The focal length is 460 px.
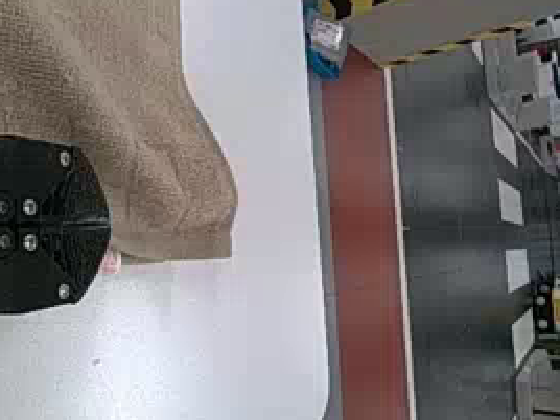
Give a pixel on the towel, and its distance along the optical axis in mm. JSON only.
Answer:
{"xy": [157, 151], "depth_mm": 233}

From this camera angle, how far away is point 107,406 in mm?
218

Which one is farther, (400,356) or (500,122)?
(500,122)

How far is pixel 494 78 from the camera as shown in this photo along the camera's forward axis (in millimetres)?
5969

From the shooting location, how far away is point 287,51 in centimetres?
39.0

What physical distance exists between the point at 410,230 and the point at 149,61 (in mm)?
2944

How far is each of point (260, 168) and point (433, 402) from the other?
3.190 metres

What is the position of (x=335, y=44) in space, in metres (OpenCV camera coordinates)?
(0.241, -0.726, 2.025)

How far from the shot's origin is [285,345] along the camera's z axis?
0.342 meters

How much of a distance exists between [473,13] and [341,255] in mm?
1324

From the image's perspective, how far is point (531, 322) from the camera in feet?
23.170

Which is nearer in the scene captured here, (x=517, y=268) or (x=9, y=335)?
(x=9, y=335)

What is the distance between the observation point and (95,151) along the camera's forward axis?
0.686ft

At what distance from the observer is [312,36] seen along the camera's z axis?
1992mm

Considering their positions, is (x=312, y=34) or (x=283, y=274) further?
(x=312, y=34)

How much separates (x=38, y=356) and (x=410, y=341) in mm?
2874

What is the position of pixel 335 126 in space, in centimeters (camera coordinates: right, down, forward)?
(27.1, -41.3, 227.3)

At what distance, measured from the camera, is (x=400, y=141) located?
119.90 inches
